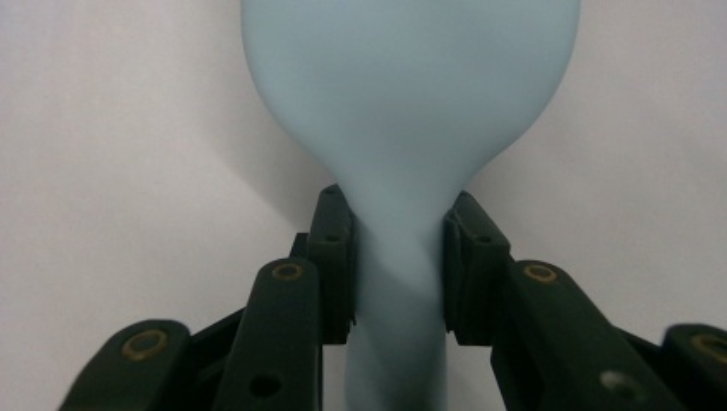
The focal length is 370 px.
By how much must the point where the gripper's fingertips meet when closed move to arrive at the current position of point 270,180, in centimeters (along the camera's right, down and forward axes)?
(-4.0, -1.5, 1.2)

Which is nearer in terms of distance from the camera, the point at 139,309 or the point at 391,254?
the point at 391,254

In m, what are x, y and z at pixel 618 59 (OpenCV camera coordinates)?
(0.088, -0.051, 0.127)

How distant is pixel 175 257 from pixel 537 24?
120mm

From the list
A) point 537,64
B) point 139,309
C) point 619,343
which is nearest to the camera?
point 619,343

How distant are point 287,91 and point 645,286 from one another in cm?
13.0

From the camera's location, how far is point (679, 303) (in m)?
0.12

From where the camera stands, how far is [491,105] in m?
0.08

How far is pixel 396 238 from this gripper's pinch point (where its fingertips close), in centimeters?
2.6

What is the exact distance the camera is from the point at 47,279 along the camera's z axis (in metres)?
0.12

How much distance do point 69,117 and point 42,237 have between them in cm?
4.1

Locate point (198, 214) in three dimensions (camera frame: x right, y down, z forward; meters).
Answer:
(-0.055, 0.003, 0.123)

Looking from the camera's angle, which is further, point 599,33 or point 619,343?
point 599,33

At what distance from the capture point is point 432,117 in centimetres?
7.6

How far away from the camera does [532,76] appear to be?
7.4 centimetres

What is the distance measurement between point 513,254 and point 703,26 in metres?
0.10

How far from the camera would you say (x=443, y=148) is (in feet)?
0.26

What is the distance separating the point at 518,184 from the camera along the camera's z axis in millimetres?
125

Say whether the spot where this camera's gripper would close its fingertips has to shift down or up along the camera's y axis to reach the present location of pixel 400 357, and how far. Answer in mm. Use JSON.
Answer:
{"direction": "down", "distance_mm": 29}

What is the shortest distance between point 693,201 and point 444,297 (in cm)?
10.1

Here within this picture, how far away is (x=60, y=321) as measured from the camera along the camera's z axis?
0.12m

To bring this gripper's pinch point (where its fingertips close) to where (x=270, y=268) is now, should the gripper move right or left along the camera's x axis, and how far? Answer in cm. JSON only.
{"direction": "left", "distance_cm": 2.7}

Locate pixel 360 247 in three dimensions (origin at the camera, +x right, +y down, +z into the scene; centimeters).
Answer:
(0.0, 1.0, 8.8)

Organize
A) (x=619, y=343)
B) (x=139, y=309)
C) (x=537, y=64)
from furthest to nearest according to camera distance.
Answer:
1. (x=139, y=309)
2. (x=537, y=64)
3. (x=619, y=343)

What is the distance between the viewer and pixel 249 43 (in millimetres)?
70

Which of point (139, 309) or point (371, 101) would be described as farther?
point (139, 309)
